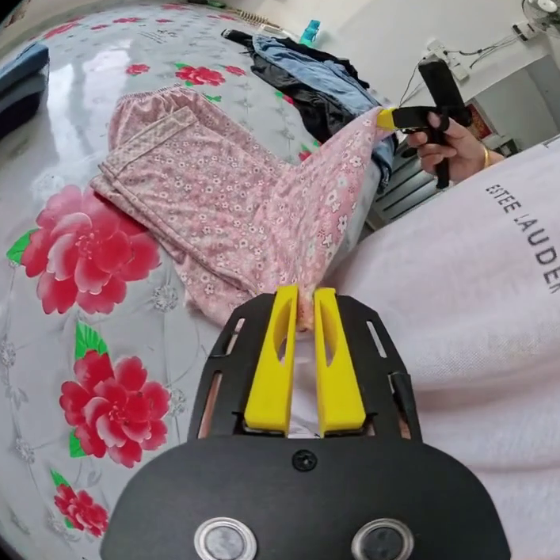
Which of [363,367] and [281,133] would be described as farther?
[281,133]

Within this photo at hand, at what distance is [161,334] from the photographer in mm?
226

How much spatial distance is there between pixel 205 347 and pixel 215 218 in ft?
0.575

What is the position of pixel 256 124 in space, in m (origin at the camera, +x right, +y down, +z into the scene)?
(-0.062, -0.346, 0.431)

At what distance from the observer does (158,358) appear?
0.705 ft

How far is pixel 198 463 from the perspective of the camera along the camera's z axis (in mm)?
44

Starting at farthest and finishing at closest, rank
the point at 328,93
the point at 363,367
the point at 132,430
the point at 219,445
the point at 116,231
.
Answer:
the point at 328,93 > the point at 116,231 > the point at 132,430 > the point at 363,367 > the point at 219,445

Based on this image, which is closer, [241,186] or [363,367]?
[363,367]

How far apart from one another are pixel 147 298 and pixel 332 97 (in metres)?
0.773

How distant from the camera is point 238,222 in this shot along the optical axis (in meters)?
0.320

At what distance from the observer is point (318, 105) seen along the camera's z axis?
56.1cm

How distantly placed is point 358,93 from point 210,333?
915 millimetres

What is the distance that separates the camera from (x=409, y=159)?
48.54 inches

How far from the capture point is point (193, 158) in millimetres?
323

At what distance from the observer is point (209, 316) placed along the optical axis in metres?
0.256

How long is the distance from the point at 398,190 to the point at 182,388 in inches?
67.69

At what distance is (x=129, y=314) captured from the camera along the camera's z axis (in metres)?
0.215

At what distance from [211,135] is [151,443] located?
1.534 feet

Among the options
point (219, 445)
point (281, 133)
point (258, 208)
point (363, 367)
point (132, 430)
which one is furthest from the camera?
point (281, 133)

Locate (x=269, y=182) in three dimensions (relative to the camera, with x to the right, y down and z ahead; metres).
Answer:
(-0.021, -0.175, 0.381)

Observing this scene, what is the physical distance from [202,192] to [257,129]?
0.239m

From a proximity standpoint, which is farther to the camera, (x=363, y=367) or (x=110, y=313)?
(x=110, y=313)

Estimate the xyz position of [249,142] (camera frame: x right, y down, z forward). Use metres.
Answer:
(-0.066, -0.270, 0.392)
